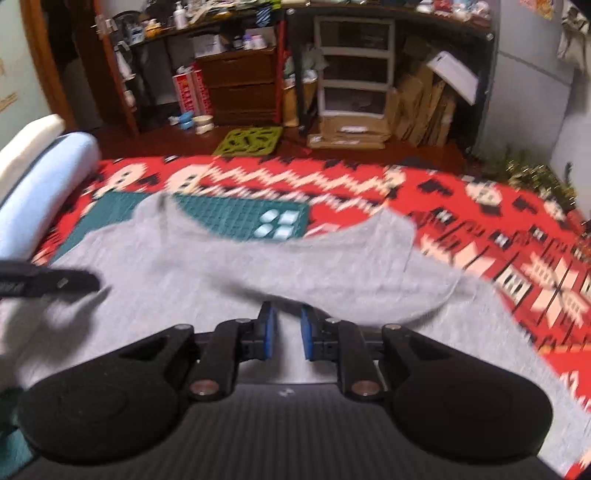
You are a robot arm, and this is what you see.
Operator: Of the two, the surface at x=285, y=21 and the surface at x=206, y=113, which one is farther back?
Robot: The surface at x=206, y=113 is further.
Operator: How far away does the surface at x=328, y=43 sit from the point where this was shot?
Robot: It's 1279 mm away.
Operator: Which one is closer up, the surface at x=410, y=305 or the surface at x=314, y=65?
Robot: the surface at x=410, y=305
